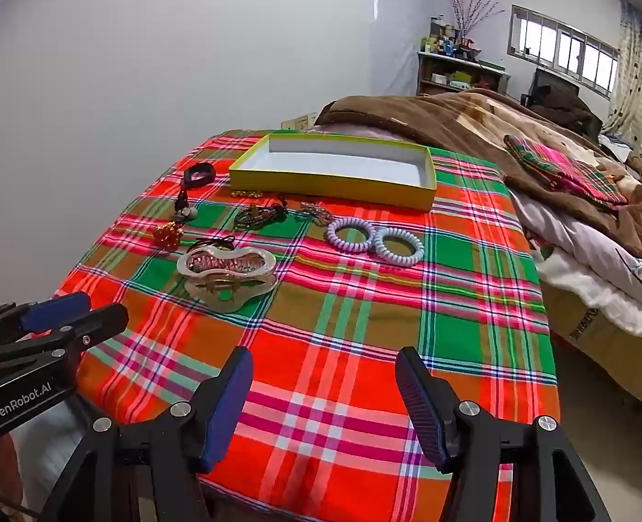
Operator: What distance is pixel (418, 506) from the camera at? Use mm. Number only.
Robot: 120
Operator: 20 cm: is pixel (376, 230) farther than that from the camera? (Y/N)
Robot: Y.
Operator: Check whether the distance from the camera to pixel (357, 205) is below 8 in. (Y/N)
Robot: N.
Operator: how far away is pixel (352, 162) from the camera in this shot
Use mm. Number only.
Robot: 440
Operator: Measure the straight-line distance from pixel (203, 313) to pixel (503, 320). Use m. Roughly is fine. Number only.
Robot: 0.27
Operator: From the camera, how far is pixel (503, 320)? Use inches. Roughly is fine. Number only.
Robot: 9
